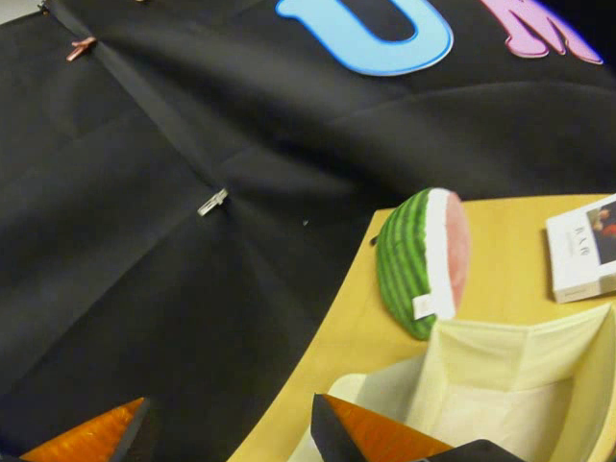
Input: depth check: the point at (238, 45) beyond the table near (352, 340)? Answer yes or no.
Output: Yes.
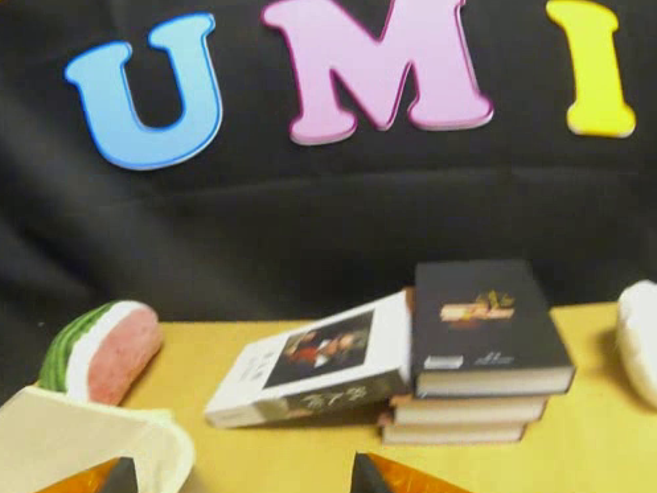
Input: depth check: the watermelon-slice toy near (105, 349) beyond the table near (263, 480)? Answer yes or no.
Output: Yes.
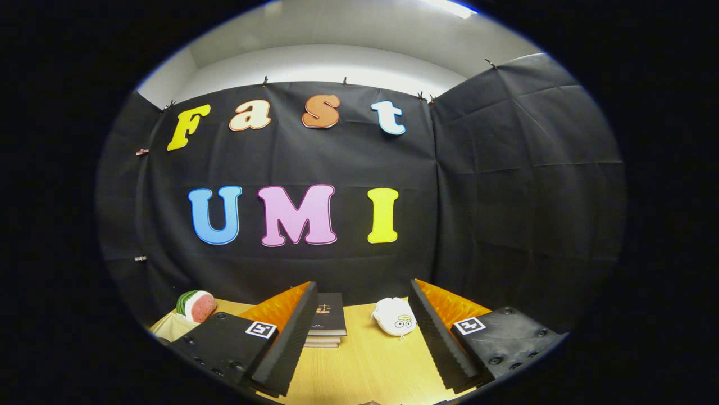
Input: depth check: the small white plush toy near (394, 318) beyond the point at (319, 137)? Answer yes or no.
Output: No.
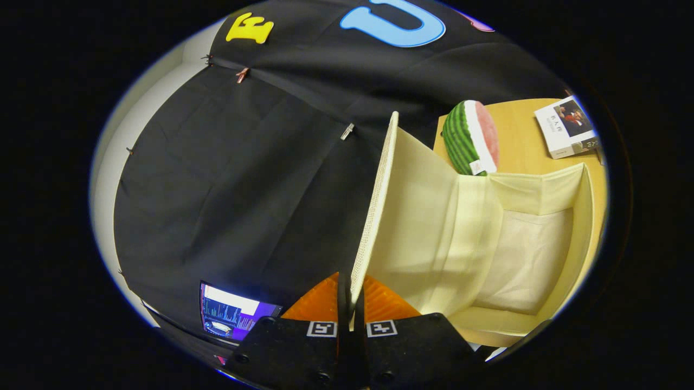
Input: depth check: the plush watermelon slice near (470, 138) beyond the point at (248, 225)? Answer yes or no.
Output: No.
